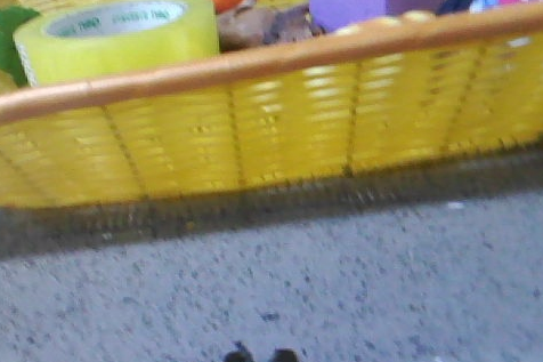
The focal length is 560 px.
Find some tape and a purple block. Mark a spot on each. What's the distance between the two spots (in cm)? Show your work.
Tape: at (164, 29), depth ≈ 29.1 cm
Purple block: at (342, 0), depth ≈ 34.4 cm
Difference in the image plane ≈ 10.7 cm
Depth difference = 34.4 − 29.1 = 5.3 cm
Total distance = √(difference in the image plane² + depth difference²) = √(10.7² + 5.3²) = 11.9 cm
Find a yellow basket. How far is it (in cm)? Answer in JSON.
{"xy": [451, 86], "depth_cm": 20.7}
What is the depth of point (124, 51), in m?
0.279
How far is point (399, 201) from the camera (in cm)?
24.2
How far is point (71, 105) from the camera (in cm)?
19.4
